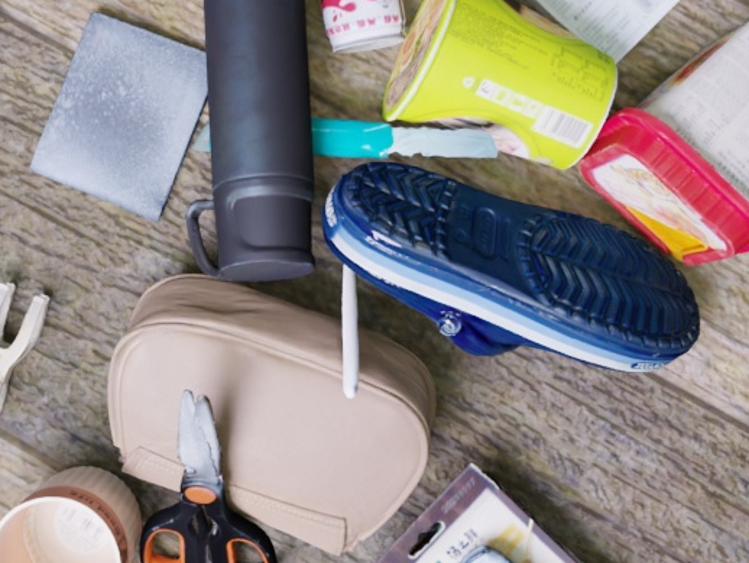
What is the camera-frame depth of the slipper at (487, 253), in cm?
83.3
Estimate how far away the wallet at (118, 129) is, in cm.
90.7
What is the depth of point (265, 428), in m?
0.795
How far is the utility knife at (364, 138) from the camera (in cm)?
85.2
